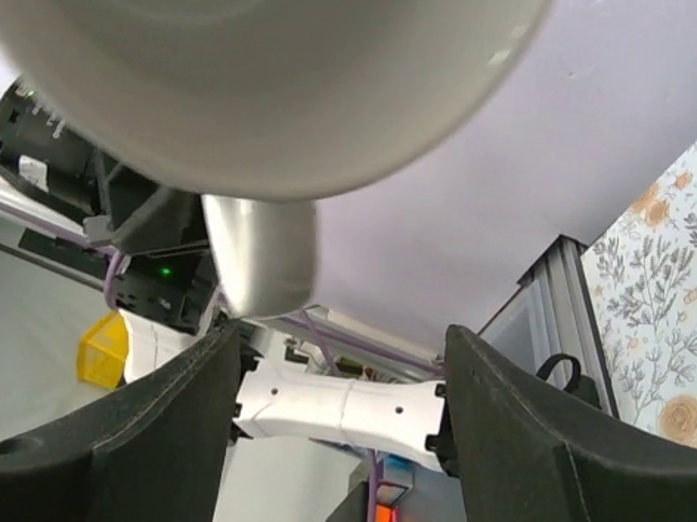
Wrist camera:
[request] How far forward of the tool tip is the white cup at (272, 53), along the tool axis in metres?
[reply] about 0.024m
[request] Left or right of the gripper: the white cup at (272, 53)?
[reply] left
